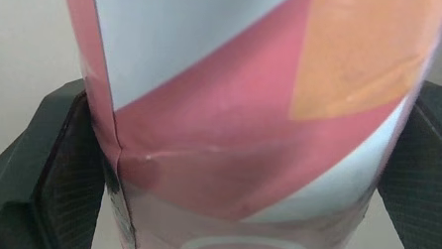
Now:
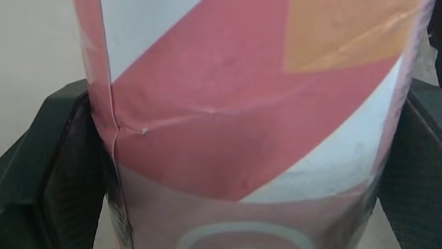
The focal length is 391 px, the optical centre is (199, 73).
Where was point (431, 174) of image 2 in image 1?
on the gripper
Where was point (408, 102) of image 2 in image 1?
on the gripper
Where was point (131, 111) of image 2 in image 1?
moved
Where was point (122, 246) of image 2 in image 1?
on the gripper
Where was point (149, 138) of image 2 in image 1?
moved
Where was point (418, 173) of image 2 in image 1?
on the gripper
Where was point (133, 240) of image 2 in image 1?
on the gripper
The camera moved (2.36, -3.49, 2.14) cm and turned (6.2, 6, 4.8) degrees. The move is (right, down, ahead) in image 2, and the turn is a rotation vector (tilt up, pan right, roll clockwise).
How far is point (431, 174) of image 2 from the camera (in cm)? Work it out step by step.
In image 1: it moves with the camera, so can't triangulate
Estimated depth: about 6.2 cm
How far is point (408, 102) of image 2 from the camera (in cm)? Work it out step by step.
In image 1: it moves with the camera, so can't triangulate
Estimated depth: about 6.8 cm
